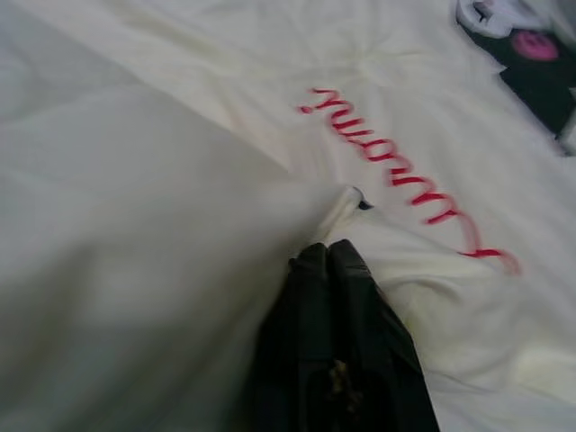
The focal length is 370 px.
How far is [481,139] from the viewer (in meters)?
0.224

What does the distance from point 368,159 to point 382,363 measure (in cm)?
15.0

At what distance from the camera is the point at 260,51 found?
238 millimetres

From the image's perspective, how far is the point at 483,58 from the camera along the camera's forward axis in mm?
274

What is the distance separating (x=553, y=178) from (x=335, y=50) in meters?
0.158

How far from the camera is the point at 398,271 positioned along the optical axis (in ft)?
0.321

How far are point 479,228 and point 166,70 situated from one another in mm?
196

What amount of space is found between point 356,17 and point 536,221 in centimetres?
18.9

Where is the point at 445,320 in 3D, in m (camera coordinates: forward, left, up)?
(0.094, -0.041, -0.028)

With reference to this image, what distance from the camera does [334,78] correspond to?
23.6 centimetres

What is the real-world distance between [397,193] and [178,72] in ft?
0.475

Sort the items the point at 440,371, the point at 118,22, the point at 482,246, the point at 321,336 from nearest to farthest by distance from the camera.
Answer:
the point at 321,336 → the point at 440,371 → the point at 482,246 → the point at 118,22

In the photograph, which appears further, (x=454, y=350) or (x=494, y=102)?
(x=494, y=102)

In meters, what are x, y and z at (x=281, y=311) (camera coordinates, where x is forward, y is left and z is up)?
(0.076, 0.001, -0.021)

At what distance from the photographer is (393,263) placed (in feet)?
0.328

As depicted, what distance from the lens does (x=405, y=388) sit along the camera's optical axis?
63 mm

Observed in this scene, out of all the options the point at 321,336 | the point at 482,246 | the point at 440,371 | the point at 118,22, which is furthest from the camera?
the point at 118,22

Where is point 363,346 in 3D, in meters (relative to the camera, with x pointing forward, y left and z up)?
(0.066, -0.014, -0.024)

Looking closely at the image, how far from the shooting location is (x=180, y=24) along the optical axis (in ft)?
0.765

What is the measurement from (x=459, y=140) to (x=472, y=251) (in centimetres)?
7.5

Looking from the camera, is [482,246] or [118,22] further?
[118,22]

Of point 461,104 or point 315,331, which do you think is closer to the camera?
point 315,331

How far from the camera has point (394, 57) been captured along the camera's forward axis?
259mm
